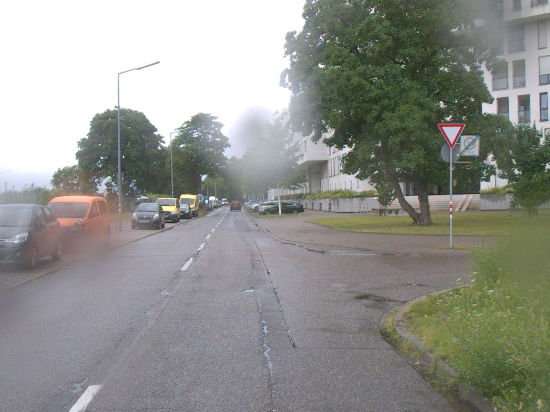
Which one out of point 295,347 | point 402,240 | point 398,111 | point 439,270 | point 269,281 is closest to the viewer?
point 295,347

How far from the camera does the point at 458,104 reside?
98.5 ft

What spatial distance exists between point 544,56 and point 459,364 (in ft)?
185

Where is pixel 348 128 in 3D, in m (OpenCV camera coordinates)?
(3.51, -3.55, 31.17)

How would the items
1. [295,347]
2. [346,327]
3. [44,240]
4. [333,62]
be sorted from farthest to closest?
[333,62] > [44,240] > [346,327] > [295,347]

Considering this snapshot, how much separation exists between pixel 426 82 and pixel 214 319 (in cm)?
2439

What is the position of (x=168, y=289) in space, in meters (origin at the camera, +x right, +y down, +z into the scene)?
(-1.90, 1.42, 11.45)

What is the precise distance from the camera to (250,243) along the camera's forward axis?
24.3 metres

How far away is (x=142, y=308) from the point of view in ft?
31.1

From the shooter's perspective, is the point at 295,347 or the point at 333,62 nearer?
the point at 295,347

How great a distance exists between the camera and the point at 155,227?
1485 inches

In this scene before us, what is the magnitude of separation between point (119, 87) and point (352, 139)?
13.8 meters

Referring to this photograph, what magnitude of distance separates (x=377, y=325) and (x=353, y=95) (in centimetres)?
2268

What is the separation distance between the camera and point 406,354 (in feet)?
22.4

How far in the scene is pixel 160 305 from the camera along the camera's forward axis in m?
9.71

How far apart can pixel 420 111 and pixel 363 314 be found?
20921mm

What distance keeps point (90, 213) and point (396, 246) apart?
33.4ft

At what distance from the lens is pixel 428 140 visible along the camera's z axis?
28.7 m

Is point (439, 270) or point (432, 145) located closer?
point (439, 270)

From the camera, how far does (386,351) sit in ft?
22.8

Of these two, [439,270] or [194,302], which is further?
[439,270]

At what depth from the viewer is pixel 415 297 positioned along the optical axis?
1015 cm

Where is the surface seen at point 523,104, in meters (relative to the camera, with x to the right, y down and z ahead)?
(22.89, -8.96, 60.50)
